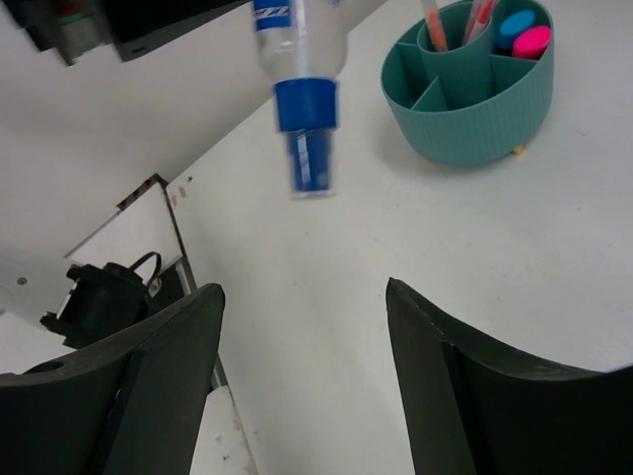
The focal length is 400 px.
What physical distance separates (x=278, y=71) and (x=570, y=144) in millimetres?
341

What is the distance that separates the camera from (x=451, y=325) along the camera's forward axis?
0.319ft

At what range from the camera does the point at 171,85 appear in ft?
1.983

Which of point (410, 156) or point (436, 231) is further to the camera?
point (410, 156)

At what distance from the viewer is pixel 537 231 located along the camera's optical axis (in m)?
0.342

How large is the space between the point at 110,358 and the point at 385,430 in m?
0.294

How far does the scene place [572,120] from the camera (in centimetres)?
37.5

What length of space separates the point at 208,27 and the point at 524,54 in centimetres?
44.5

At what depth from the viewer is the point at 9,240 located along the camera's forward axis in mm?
654

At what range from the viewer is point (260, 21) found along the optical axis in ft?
0.425

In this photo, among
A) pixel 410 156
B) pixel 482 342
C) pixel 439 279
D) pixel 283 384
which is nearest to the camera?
pixel 482 342

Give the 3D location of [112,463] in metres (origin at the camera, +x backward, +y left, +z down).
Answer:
(-0.071, 0.037, 0.040)

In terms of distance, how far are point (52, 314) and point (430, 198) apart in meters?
0.371

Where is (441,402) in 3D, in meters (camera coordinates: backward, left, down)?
(-0.083, -0.026, 0.035)

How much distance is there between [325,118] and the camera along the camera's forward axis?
134 mm

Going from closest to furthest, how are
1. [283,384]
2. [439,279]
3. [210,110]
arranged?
[439,279]
[283,384]
[210,110]

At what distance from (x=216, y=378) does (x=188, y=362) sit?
34.7 centimetres

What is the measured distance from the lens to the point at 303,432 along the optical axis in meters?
0.353

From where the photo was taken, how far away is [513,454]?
0.058 metres

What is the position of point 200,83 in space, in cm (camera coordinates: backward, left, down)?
(-62.1, 18.0, -23.9)

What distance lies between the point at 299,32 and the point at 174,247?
0.488 meters

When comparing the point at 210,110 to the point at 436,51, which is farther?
the point at 210,110

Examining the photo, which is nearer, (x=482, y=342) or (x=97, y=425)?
(x=97, y=425)
